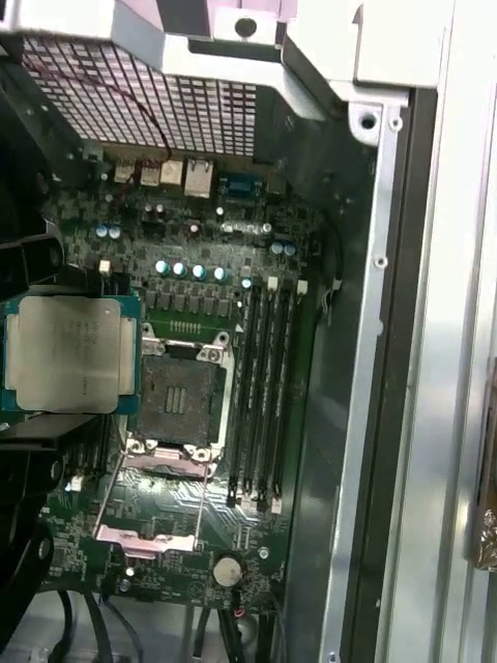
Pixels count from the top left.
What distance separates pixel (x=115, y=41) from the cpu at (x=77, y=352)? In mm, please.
About 114 mm
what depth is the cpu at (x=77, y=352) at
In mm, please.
About 152 mm
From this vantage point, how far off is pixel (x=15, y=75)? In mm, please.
About 189 mm
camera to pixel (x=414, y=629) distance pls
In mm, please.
About 306 mm
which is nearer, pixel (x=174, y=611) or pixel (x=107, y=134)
Pixel (x=107, y=134)
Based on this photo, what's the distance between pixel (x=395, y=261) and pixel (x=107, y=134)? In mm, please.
About 200 mm
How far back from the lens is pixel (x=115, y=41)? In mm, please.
About 147 mm
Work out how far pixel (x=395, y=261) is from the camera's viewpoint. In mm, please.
About 143 mm
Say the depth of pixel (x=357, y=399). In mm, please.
About 143 mm
